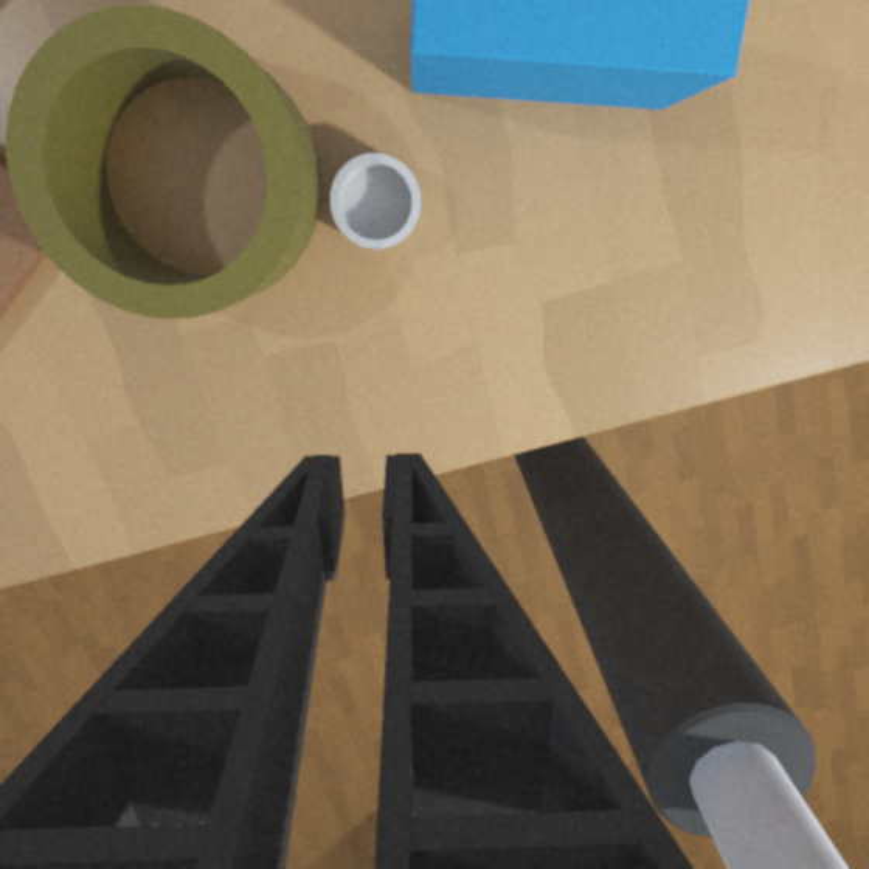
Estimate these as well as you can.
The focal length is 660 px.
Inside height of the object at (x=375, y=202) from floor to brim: 0.6 inches
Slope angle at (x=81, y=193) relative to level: 90°
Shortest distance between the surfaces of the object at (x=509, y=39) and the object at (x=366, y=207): 1.0 inches
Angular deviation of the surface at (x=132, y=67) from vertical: 0°
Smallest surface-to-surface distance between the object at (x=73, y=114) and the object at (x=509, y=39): 1.7 inches
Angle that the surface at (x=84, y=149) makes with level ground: 90°
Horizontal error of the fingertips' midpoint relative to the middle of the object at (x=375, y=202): 2.1 inches
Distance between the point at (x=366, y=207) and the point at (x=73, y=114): 4.3 inches
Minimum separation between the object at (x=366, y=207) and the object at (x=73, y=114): 0.2 inches
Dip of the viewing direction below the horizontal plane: 72°
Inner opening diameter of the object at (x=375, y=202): 1.1 inches
